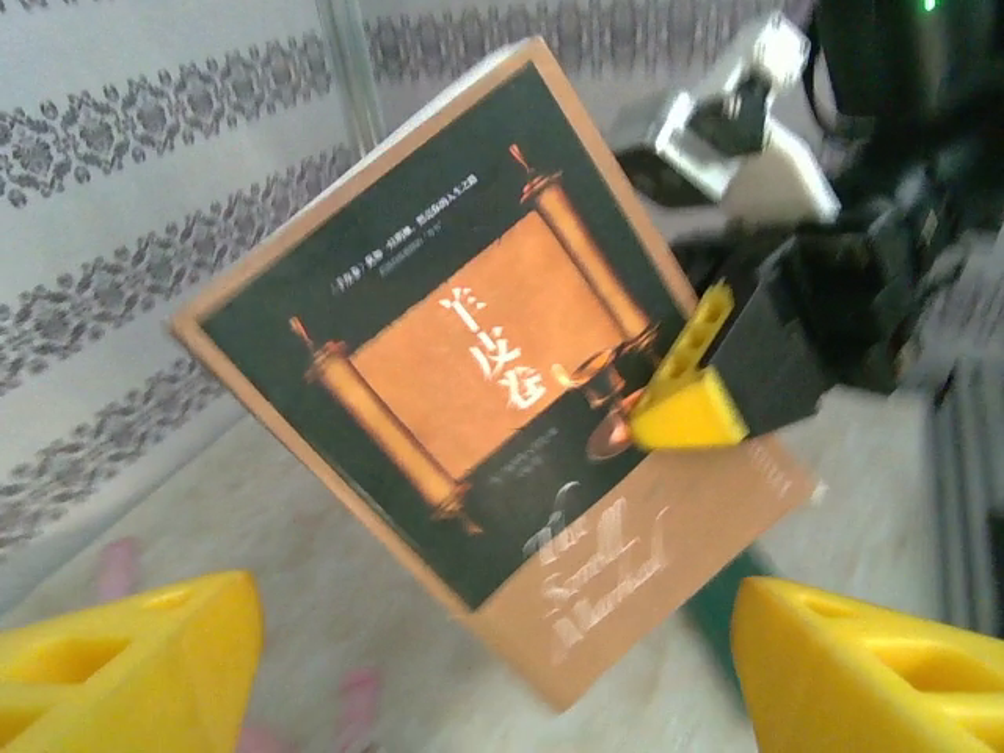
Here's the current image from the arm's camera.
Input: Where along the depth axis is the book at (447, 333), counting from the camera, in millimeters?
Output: roughly 207 millimeters
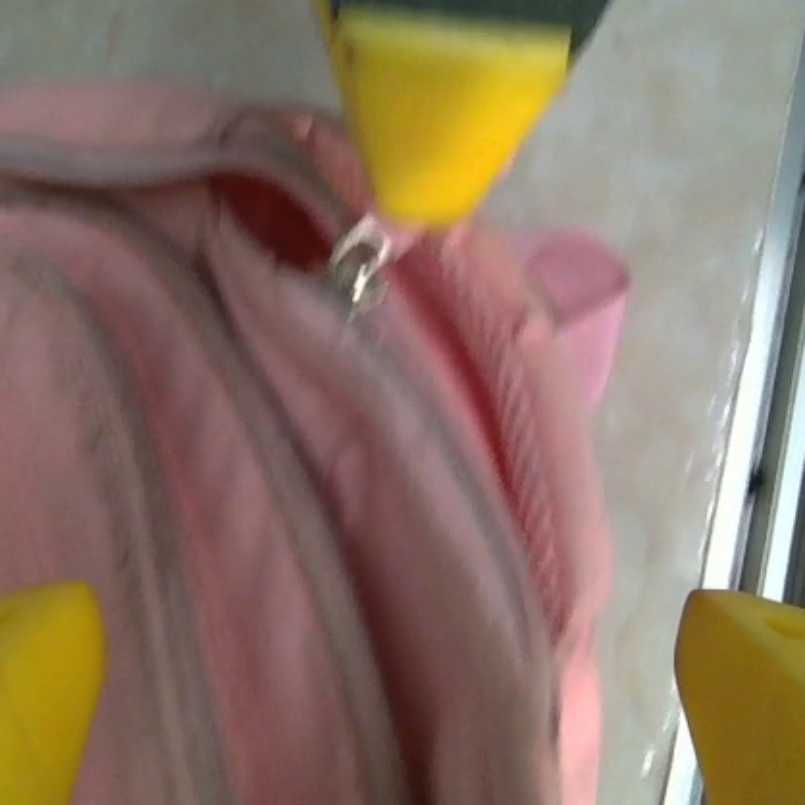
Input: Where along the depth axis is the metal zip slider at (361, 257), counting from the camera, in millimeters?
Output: roughly 139 millimeters
